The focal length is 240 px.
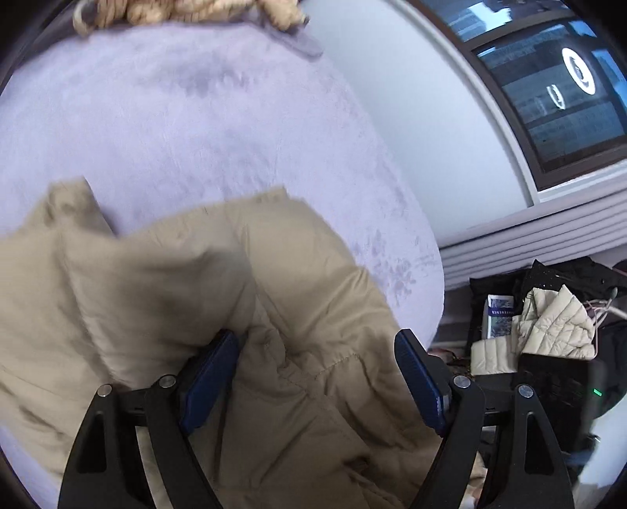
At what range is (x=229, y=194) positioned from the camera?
0.221 meters

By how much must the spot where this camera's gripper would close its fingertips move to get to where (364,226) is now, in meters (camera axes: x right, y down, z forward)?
(0.069, -0.097, 0.217)

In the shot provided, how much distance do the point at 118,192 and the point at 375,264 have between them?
324 millimetres

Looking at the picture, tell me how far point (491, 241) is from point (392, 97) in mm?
603

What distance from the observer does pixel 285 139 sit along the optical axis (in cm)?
30.5

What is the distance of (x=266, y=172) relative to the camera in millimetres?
265

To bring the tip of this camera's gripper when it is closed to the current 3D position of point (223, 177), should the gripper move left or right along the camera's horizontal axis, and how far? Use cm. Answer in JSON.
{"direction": "left", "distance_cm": 9.3}

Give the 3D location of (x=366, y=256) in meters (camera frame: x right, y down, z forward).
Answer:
(0.069, -0.017, 0.332)

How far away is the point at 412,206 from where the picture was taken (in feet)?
1.490

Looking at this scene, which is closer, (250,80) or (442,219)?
(250,80)

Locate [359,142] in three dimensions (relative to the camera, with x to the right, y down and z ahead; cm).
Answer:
(7.9, -23.5, 40.8)

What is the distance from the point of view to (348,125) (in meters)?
0.406

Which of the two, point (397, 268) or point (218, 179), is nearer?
point (218, 179)

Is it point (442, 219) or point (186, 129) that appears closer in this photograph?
point (186, 129)

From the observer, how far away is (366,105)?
56.8 cm

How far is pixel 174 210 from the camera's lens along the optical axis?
18.4cm

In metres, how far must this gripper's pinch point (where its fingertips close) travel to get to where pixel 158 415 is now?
0.092

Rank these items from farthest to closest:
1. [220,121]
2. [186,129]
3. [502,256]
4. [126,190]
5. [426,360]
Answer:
[502,256], [220,121], [186,129], [126,190], [426,360]

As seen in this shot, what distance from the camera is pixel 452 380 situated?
7.0 cm

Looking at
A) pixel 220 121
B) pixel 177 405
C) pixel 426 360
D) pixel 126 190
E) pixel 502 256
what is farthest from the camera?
pixel 502 256

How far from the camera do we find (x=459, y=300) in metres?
0.889

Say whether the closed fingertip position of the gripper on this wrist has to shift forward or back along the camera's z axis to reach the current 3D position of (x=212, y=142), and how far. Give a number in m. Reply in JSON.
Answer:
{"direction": "forward", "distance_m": 0.094}

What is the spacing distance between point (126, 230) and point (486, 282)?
1.026 metres

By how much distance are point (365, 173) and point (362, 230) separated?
4.67 inches

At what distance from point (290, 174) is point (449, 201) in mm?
686

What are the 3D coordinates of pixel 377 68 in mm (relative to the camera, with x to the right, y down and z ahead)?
(161, -531, 471)

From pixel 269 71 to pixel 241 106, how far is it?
0.476 feet
